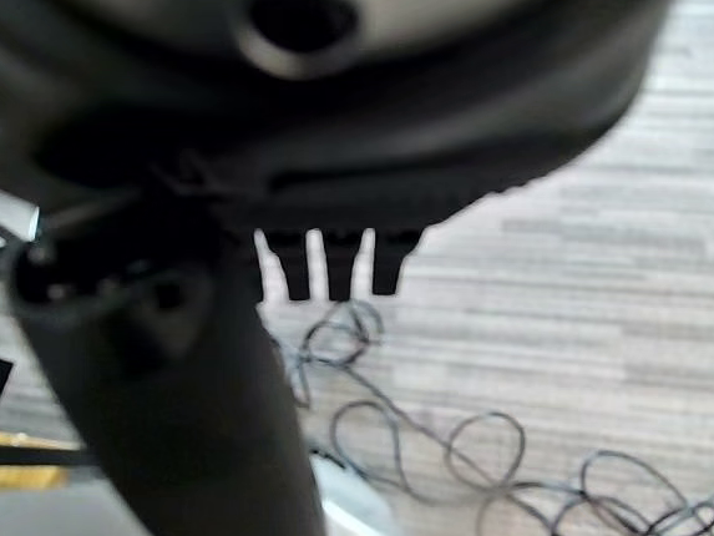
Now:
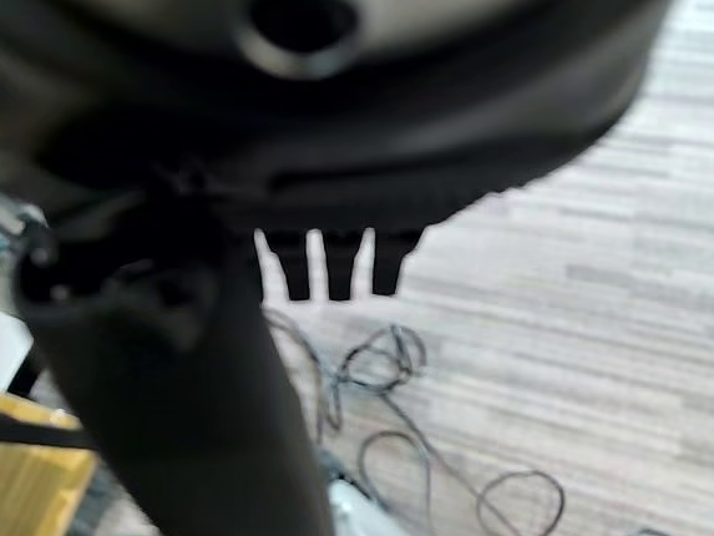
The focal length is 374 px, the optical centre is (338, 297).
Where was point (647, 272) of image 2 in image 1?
[576, 216]
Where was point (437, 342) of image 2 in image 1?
[392, 310]
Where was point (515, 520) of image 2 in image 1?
[483, 464]
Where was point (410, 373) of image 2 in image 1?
[369, 343]
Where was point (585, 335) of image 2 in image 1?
[526, 283]
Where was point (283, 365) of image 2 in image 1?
on the gripper
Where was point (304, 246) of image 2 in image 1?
on the gripper
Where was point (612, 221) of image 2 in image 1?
hidden
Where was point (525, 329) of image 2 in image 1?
[471, 286]
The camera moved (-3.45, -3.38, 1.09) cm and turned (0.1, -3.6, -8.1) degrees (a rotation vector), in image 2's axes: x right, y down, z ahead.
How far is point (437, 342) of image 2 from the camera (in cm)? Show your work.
Same point in image 1: (392, 310)
Lens distortion: small
Without the rotation = (392, 310) rotated by (-0.1, 3.6, 8.1) degrees = (414, 320)
Disparity in x = 414 - 437 = -23 px
Pixels from centre = 414 - 338 = 76 px
Depth = (focal length * move right - pixels from centre * move ahead) / disparity = (374 * (-3.45) - 76 * 1.09) / (-23) = (-1290.3 - 82.84) / (-23) = -1373.14 / (-23) = 59.7 cm
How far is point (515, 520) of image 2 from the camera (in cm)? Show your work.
Same point in image 1: (483, 464)
Lens distortion: small
Without the rotation = (483, 464) rotated by (-0.1, 3.6, 8.1) degrees = (485, 490)
Disparity in x = 485 - 515 = -30 px
Pixels from centre = 485 - 338 = 147 px
Depth = (focal length * move right - pixels from centre * move ahead) / disparity = (374 * (-3.45) - 147 * 1.09) / (-30) = (-1290.3 - 160.23) / (-30) = -1450.53 / (-30) = 48.4 cm
